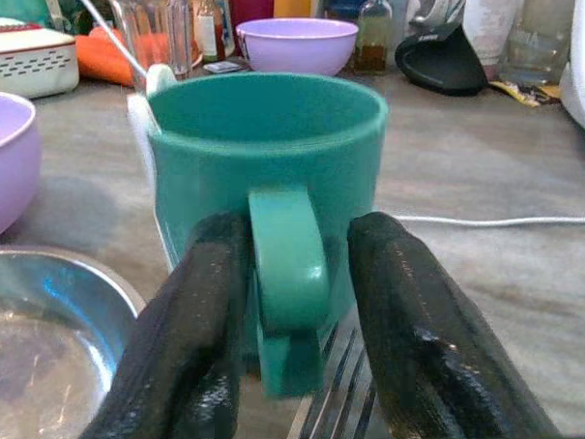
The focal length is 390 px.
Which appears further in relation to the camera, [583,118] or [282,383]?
[583,118]

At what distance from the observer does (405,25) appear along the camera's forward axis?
488 millimetres

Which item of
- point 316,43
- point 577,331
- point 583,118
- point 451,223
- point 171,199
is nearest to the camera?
point 171,199

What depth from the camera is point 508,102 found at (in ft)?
1.387

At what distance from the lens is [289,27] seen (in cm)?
50.0

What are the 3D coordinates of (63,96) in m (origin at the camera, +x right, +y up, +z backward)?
(-0.261, 0.140, -0.440)

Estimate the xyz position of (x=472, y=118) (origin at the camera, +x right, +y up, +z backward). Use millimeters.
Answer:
(177, 100, -384)

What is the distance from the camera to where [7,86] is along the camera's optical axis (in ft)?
1.297

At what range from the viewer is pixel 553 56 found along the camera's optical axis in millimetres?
448

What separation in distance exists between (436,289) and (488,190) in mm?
231

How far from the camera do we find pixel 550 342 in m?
0.160

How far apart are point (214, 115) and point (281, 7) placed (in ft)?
1.419

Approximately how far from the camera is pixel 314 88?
161mm

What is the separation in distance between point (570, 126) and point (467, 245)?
24.1 centimetres

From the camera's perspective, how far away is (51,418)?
0.128m

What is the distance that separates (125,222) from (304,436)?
6.49 inches

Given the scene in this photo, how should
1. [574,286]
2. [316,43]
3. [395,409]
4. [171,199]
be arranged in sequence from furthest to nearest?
[316,43] → [574,286] → [171,199] → [395,409]

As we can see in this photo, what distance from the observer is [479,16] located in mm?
435

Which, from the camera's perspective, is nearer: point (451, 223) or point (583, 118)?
point (451, 223)

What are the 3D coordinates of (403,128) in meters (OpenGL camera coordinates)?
(0.104, 0.086, -0.365)

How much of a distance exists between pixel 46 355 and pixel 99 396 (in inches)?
1.32

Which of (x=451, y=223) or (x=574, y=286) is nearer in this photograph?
(x=574, y=286)

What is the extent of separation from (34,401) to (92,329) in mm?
28
